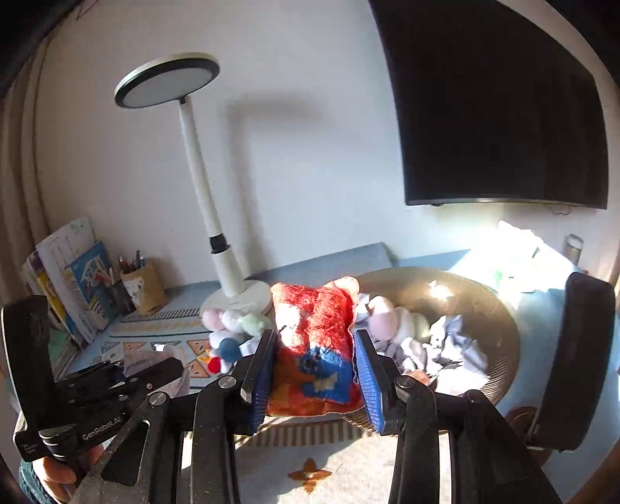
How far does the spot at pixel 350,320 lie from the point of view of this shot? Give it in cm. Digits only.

12.8

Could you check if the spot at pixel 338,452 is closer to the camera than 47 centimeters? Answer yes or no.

yes

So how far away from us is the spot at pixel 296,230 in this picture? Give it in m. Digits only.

0.512

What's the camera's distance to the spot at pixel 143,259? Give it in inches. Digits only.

18.6

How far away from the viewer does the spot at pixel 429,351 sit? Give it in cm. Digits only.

24.8

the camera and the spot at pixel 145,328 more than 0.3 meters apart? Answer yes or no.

yes

